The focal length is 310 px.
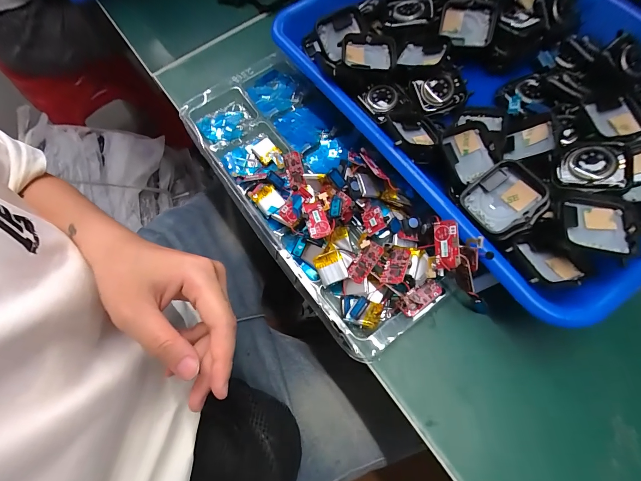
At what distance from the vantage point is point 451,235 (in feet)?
0.60

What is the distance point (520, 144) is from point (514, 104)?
0.105 feet

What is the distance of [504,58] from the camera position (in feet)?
0.78

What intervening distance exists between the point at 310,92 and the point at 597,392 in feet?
0.93

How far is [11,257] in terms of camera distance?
17.7 centimetres

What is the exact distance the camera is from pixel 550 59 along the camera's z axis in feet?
0.79

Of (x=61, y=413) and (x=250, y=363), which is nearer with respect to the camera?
(x=61, y=413)

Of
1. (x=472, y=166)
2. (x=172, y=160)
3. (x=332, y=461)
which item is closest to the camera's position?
(x=472, y=166)

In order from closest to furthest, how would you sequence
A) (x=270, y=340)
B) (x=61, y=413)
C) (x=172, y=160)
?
(x=61, y=413) → (x=270, y=340) → (x=172, y=160)

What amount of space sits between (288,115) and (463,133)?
144 millimetres

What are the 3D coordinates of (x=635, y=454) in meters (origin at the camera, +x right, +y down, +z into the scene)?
(0.175, 0.119, 0.172)

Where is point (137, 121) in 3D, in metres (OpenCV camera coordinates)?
(-0.664, -0.429, 1.123)

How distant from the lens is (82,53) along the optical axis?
2.361 feet

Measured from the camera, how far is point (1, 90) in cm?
80.2

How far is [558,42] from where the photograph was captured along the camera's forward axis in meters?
0.24

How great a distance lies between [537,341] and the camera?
0.20 meters

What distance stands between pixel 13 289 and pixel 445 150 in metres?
0.27

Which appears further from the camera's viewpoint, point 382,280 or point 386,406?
point 386,406

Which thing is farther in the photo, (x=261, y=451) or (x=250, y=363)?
(x=250, y=363)

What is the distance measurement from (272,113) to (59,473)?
0.27 m

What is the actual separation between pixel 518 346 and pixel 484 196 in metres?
0.10

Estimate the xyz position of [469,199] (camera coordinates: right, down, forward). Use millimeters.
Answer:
(94, -26, 196)

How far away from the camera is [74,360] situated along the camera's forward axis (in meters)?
0.20
